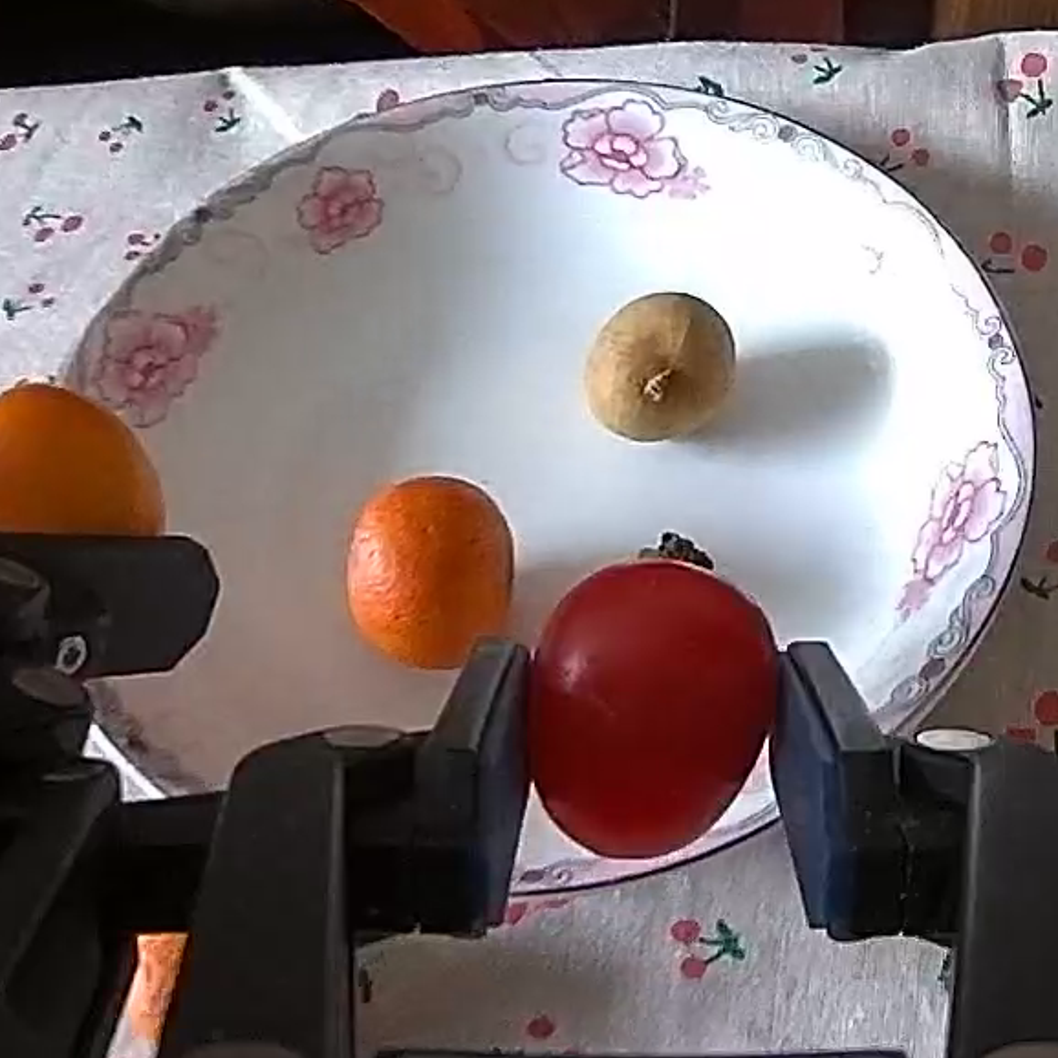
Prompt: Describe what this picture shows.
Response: A black gripper holds a smooth red round object over a white floral plate with an orange fruit and a round tan item on it, while another orange fruit is partly visible at the left, all above a cherry-patterned tablecloth.

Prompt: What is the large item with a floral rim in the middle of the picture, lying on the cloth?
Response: A white plate

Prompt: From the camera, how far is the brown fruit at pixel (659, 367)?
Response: The camera depth at the brown fruit at pixel (659, 367) is 0.250 meters.

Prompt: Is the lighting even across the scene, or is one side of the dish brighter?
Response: The lighting is uneven, with the upper right part of the dish much brighter than the left.

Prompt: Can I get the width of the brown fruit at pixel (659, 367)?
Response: Measured across, the brown fruit at pixel (659, 367) comes to 0.028 meters.

